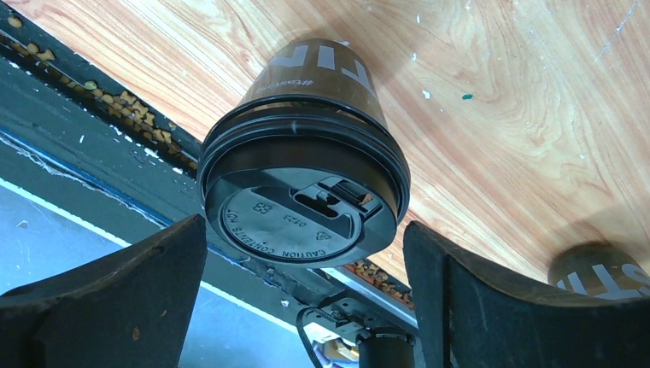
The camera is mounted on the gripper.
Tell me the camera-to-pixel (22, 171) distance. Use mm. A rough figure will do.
~287 mm.

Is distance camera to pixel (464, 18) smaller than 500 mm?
Yes.

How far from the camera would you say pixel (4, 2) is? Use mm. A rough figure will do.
~220 mm.

